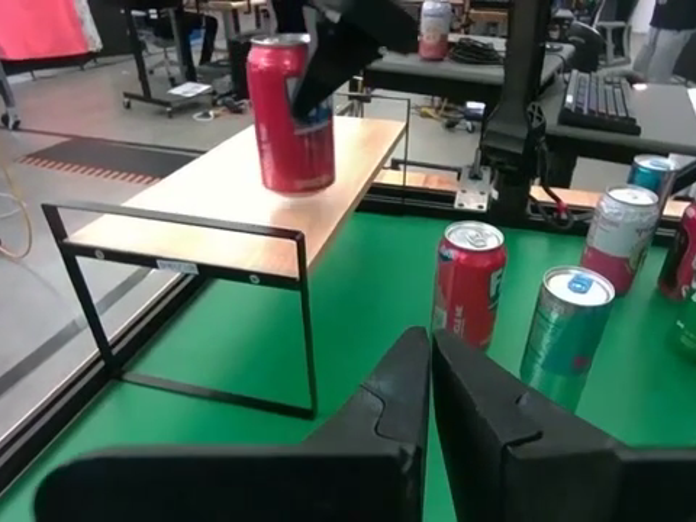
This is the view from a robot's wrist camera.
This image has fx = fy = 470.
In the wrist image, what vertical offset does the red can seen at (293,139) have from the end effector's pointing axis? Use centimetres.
up: 2.2cm

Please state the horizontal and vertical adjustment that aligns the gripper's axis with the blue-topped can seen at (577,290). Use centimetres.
right: 13.0cm; down: 8.0cm

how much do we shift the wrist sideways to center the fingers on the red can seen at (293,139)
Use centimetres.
left: 8.4cm

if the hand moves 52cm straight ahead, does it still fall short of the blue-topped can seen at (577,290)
no

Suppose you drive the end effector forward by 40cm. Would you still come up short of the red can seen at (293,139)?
no

